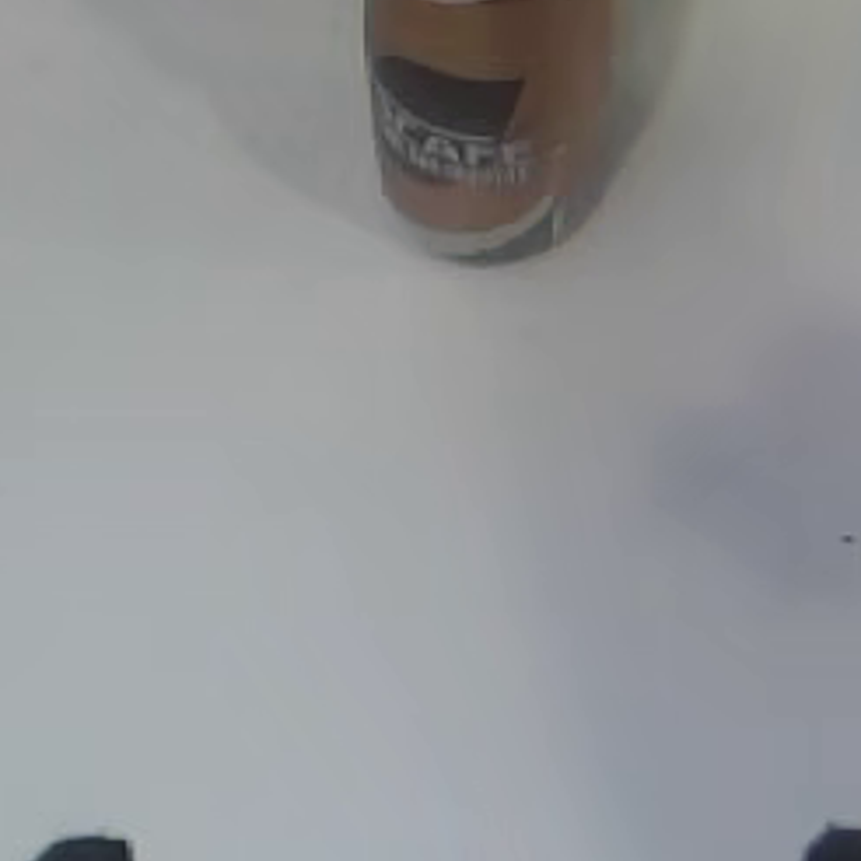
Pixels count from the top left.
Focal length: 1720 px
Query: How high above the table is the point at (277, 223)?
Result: It's 0.0 centimetres up.
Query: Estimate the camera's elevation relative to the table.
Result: The camera is at 40.6 centimetres.
